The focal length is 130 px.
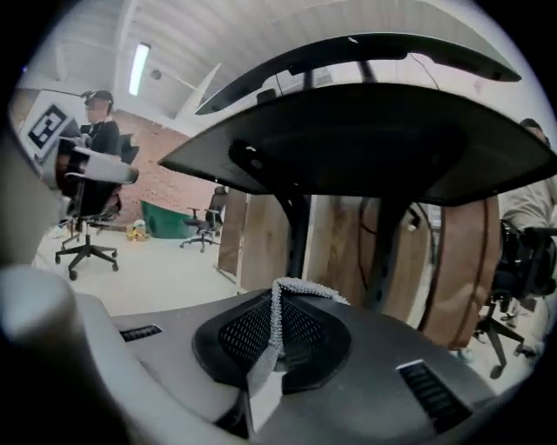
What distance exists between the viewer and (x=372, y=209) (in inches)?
12.92

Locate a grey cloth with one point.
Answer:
[275,334]

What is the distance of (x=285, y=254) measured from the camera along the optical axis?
505mm

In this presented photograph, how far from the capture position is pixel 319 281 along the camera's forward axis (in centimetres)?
40.6

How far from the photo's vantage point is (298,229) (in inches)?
11.84

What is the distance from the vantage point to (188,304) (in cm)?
63.2

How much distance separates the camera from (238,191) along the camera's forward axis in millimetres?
818

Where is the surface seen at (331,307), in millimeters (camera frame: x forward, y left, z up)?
(67, -31, -51)

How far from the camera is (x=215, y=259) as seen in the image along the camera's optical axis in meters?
1.55

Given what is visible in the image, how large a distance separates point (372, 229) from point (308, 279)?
0.860ft

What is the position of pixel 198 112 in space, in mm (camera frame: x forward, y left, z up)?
(463, 383, 522)

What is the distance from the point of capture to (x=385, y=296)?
0.20m
